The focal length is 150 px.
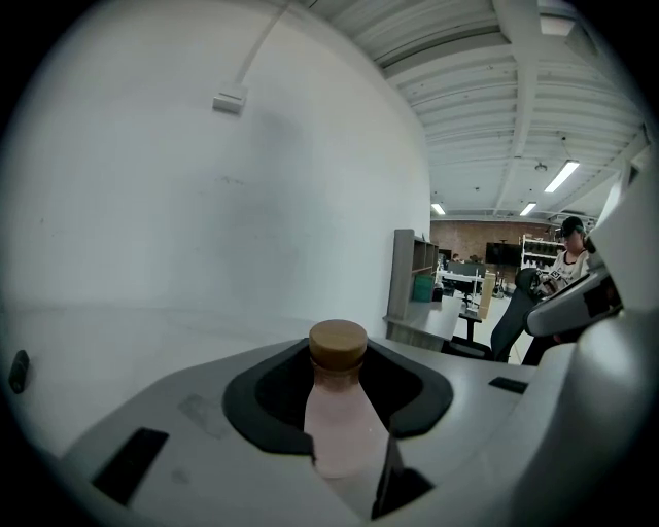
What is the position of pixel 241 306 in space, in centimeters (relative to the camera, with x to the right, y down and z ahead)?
(-25.6, 12.1, 39.2)

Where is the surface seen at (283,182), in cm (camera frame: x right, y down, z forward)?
(-15.1, -25.0, 43.8)

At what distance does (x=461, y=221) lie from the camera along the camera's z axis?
3725 mm

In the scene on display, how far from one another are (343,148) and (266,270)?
1.941ft

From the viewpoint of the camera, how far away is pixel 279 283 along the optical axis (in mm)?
470

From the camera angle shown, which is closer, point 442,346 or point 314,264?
point 314,264

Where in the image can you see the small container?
[346, 417]

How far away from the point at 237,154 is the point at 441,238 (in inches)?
206.27

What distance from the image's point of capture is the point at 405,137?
101.9 centimetres

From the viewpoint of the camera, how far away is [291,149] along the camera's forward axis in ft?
1.436

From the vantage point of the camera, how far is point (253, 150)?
1.180ft

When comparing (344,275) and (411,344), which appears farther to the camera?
(411,344)

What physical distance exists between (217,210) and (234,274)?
171 millimetres

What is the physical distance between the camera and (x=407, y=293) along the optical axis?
0.913m

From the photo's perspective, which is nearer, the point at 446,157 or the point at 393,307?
the point at 393,307

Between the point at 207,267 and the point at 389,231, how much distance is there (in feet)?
2.981

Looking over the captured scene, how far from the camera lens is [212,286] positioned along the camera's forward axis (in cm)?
33.8

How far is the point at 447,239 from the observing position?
4.026 meters
